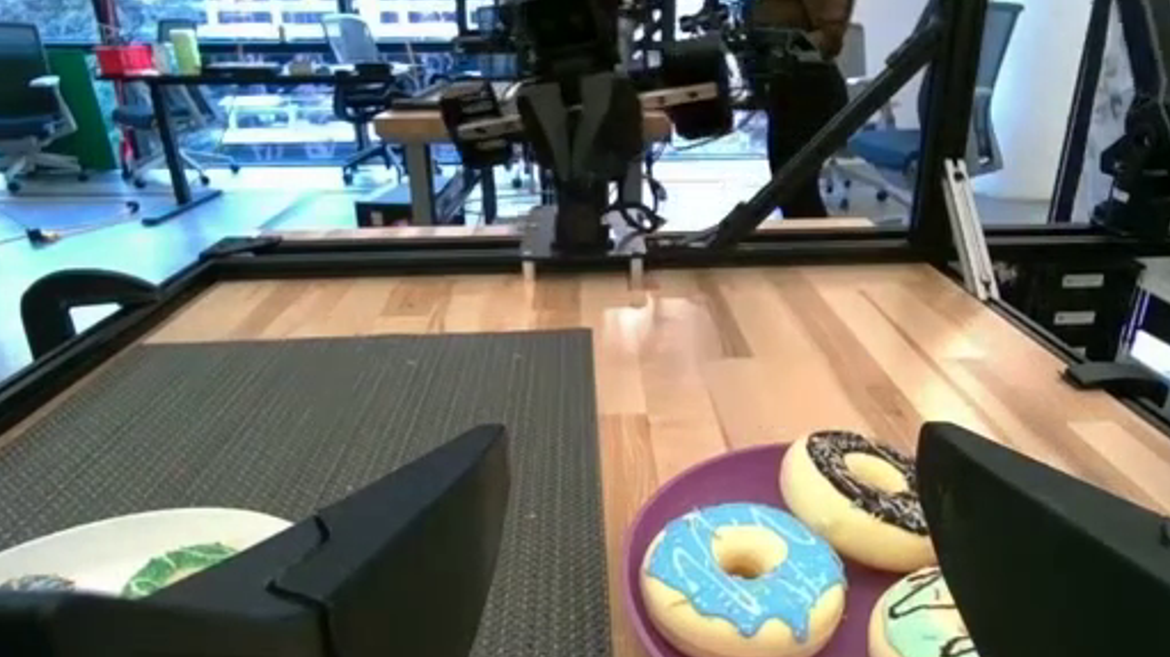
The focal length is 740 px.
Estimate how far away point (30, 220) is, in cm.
377.4
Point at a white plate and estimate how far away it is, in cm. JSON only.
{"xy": [99, 552], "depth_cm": 32.5}
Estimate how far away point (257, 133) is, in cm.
406.2
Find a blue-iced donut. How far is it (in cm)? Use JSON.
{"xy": [745, 584], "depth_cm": 28.5}
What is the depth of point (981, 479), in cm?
8.7
